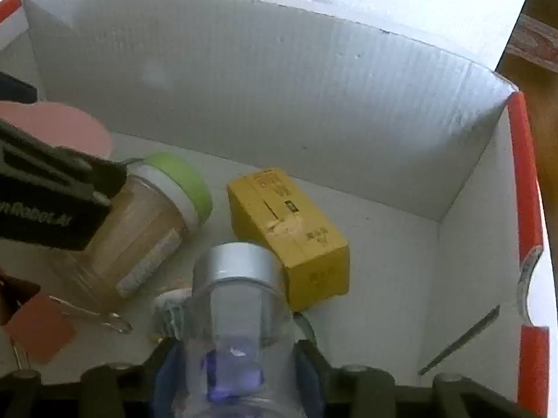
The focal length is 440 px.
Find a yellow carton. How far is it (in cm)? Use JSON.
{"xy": [290, 233], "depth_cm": 19.2}
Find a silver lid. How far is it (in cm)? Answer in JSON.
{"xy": [239, 264], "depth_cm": 14.5}
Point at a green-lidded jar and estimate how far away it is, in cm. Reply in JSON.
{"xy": [154, 221], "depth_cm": 20.3}
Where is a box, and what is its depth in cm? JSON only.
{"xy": [249, 80], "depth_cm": 22.2}
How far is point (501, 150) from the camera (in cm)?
16.7
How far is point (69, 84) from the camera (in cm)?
25.8
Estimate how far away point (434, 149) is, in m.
0.213
